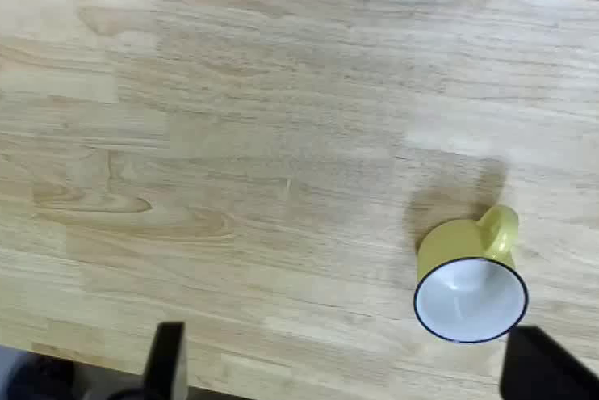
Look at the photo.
the mug aperture needed: 9 cm.
viewer distance to the mug: 57 cm.
